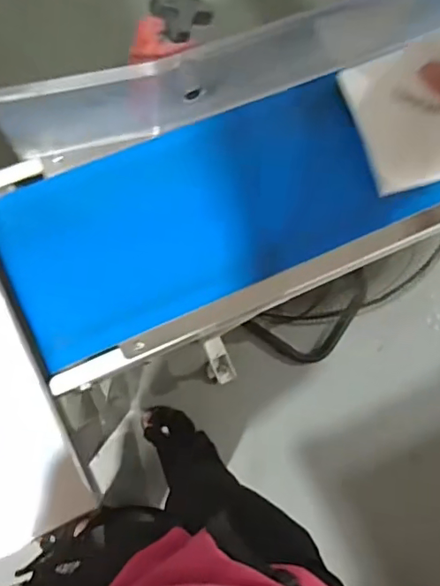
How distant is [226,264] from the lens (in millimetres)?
515

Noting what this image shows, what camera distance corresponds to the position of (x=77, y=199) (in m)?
0.49

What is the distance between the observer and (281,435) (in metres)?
1.28

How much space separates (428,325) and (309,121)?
1038mm

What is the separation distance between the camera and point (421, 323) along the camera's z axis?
1413 millimetres

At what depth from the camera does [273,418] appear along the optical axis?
1.30 meters

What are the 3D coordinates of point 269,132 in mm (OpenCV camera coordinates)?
(45, -147, 503)

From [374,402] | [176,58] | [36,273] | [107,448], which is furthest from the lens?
[374,402]

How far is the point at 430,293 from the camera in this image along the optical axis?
1.40 meters

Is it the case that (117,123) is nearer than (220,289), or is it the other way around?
(117,123)

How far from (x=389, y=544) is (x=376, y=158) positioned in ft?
3.83

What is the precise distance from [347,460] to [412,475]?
0.16m

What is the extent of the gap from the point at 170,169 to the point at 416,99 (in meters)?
0.23

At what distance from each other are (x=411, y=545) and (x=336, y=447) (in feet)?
0.95

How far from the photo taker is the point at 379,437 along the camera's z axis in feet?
4.68

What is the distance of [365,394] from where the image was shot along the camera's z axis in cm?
145.6

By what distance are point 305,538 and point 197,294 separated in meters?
0.30

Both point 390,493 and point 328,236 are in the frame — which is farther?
point 390,493

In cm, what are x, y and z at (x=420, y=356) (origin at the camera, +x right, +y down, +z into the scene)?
(51.8, 16.4, 141.3)

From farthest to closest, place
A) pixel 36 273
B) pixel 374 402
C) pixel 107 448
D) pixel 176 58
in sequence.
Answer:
pixel 374 402 → pixel 107 448 → pixel 36 273 → pixel 176 58

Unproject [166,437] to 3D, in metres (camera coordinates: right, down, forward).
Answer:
(-0.121, 0.326, 1.220)

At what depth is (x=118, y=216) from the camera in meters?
0.51

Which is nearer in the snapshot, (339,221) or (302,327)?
(339,221)
